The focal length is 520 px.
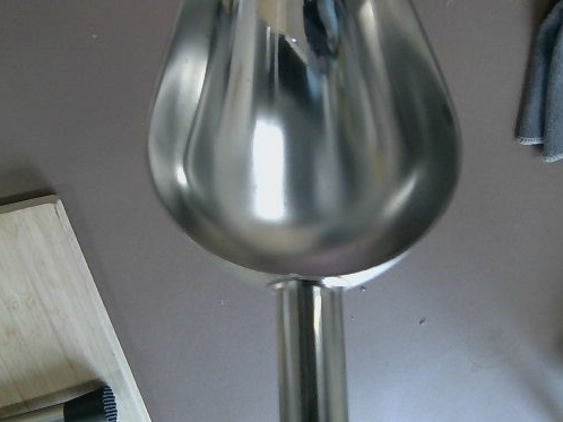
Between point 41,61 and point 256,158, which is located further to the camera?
point 41,61

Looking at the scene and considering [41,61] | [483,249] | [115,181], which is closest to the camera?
[41,61]

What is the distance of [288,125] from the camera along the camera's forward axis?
4.60 inches

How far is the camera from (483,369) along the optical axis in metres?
0.542

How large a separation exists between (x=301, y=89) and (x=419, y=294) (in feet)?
1.311

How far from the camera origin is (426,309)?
492mm

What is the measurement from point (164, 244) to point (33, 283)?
3.91 inches

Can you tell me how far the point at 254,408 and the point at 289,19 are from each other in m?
0.450

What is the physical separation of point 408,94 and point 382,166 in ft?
0.067

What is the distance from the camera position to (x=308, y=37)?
0.385 ft

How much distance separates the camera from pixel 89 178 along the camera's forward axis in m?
0.374

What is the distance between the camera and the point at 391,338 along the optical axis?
498 mm

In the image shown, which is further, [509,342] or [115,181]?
[509,342]

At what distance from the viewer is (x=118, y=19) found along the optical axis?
1.102 feet

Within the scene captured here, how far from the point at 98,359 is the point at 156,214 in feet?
0.436

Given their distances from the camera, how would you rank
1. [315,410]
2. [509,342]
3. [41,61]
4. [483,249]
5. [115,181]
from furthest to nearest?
1. [509,342]
2. [483,249]
3. [115,181]
4. [41,61]
5. [315,410]

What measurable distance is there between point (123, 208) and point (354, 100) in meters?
0.302

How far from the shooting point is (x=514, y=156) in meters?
0.441

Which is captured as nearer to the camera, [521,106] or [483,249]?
[521,106]

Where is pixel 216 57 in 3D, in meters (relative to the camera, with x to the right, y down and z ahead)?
(-0.016, -0.037, 0.125)

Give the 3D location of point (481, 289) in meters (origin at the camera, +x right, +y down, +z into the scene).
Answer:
(0.188, 0.074, 0.495)

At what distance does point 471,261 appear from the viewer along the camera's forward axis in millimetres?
479

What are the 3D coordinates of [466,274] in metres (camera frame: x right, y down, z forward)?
(0.170, 0.058, 0.484)
